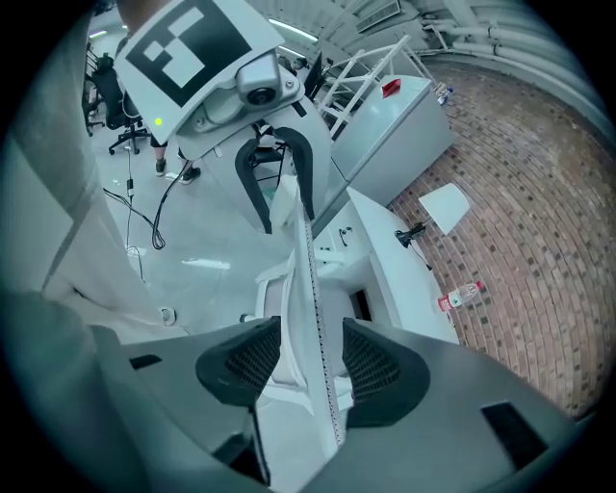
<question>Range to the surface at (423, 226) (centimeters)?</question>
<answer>59.2 cm</answer>
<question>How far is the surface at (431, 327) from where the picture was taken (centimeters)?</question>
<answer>42.5 cm</answer>
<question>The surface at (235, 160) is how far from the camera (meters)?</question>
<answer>0.095 m</answer>
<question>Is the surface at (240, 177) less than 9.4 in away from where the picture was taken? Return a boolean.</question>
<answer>True</answer>
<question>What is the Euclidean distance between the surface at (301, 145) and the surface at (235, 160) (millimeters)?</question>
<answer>54 mm</answer>
